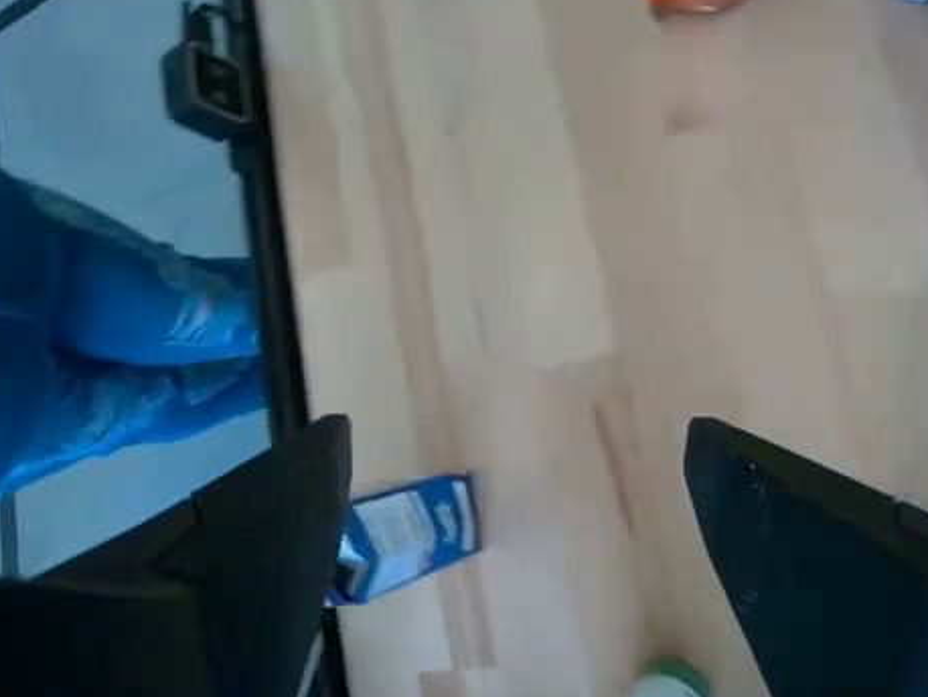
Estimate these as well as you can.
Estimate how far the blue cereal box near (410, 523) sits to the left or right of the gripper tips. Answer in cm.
left by 3.2
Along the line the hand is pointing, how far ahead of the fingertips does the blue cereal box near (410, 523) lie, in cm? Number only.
12.8
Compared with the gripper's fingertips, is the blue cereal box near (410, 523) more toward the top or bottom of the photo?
bottom
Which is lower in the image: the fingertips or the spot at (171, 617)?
the spot at (171, 617)
